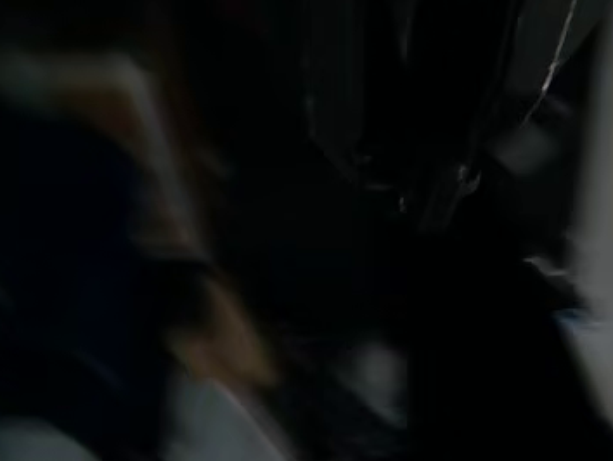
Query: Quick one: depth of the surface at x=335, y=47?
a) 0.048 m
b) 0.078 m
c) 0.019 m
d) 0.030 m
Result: b)
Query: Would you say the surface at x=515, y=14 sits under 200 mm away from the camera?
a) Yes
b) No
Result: a)
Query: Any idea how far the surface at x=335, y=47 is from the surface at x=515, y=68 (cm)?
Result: 2.0 cm
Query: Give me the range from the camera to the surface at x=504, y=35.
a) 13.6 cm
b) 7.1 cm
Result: b)
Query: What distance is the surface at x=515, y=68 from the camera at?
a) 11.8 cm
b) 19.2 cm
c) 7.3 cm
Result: c)
